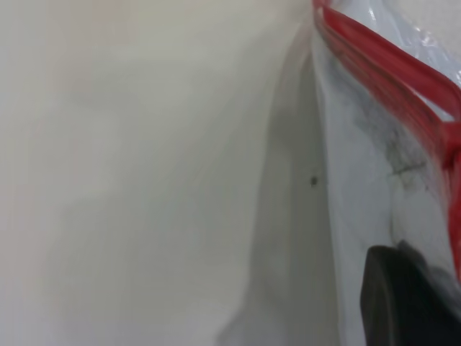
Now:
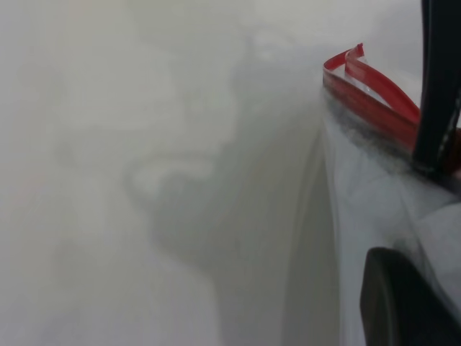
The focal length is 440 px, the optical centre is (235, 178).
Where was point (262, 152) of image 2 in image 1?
out of view
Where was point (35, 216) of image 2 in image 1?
[70, 21]
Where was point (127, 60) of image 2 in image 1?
out of view
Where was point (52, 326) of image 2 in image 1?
[98, 109]
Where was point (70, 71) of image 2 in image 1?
out of view
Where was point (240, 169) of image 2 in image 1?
out of view
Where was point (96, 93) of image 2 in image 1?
out of view
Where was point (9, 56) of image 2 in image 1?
out of view
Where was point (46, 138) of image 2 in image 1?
out of view
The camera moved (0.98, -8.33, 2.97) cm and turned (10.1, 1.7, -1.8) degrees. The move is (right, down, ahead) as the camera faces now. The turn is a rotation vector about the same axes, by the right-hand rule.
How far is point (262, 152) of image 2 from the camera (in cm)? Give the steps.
Match in image 1: out of view, so can't triangulate
Depth by eye ≈ 35.7 cm
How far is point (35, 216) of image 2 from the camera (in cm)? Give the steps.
Match in image 1: (70, 21)
Lens distortion: small
Corrected for the turn = (70, 21) rotated by (-10.1, -1.7, 1.8) degrees = (67, 98)
Parallax in y = 98 - 216 = -118 px
Pixels from centre = 98 - 178 = -80 px
Depth = (focal length * move down - pixels from centre * move ahead) / parallax = (440 * (-8.33) - (-80) * 2.97) / (-118) = (-3665.2 - (-237.6)) / (-118) = -3427.6 / (-118) = 29.0 cm
